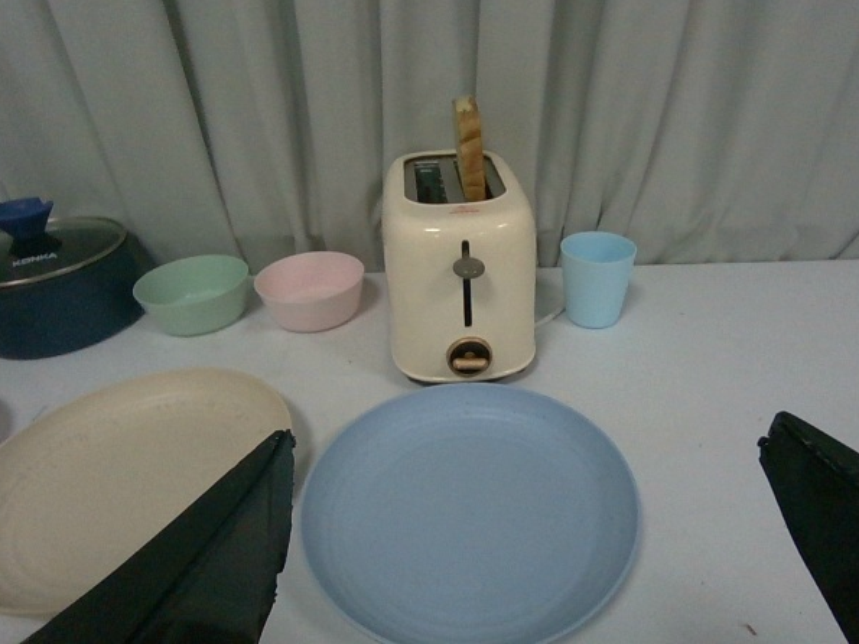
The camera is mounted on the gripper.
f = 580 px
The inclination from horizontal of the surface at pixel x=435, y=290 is 85°.
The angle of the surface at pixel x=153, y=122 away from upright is 6°.
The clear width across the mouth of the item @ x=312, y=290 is 10.6 centimetres.
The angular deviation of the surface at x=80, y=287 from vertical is 4°.
